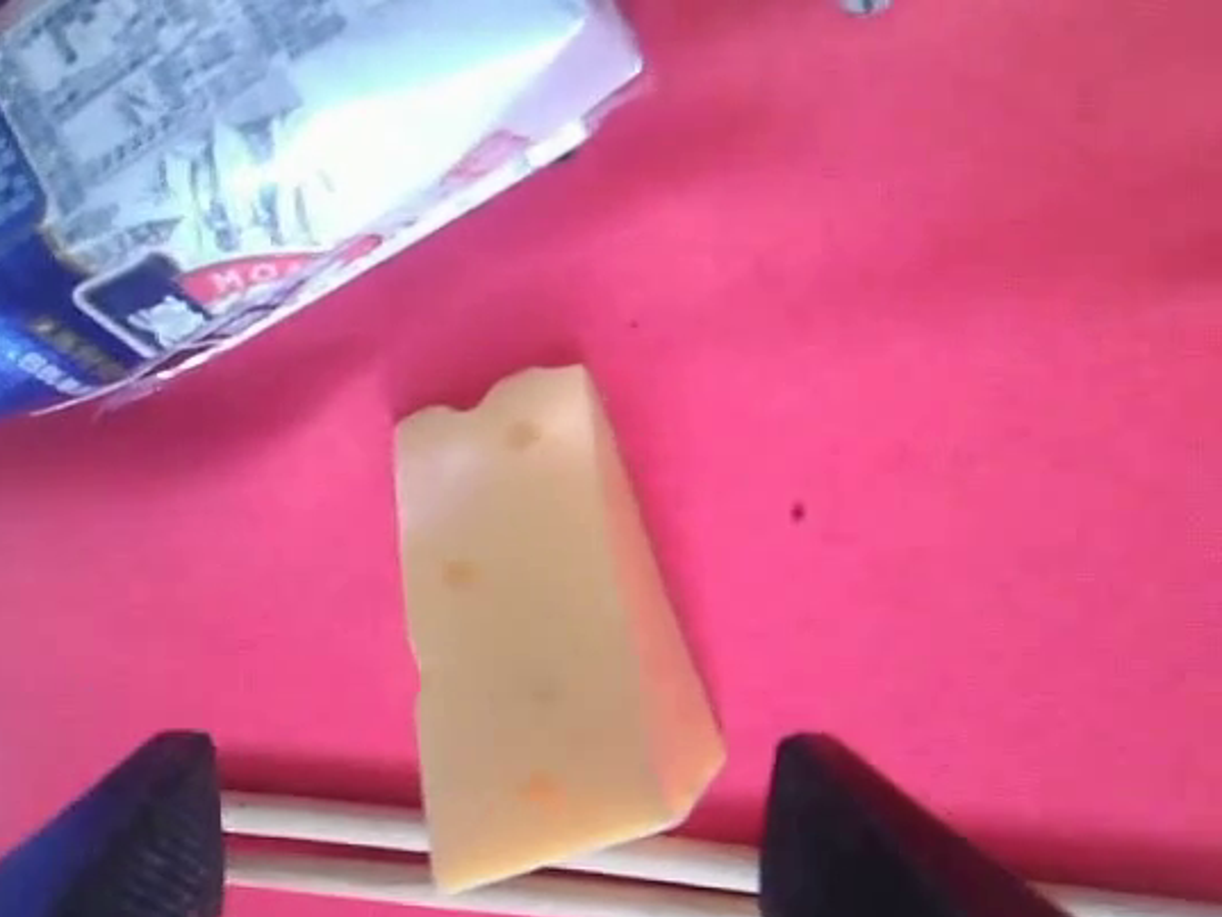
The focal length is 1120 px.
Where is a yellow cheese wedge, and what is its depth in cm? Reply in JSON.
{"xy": [567, 727], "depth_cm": 14.7}
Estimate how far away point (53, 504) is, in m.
0.19
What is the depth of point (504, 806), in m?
0.15
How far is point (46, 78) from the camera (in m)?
0.12
